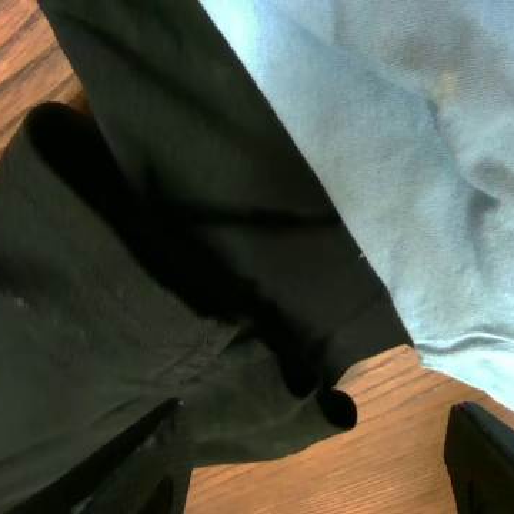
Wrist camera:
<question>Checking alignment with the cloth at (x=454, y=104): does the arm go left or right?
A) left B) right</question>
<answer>B</answer>
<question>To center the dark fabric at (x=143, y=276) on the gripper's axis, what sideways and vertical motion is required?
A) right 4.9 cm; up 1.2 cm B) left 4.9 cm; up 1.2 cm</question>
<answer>B</answer>
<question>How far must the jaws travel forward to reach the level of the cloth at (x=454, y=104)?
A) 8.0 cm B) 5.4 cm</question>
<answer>B</answer>
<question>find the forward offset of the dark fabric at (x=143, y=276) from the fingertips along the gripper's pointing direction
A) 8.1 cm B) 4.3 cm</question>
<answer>B</answer>
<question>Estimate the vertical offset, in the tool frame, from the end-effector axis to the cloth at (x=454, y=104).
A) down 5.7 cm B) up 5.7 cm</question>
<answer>B</answer>
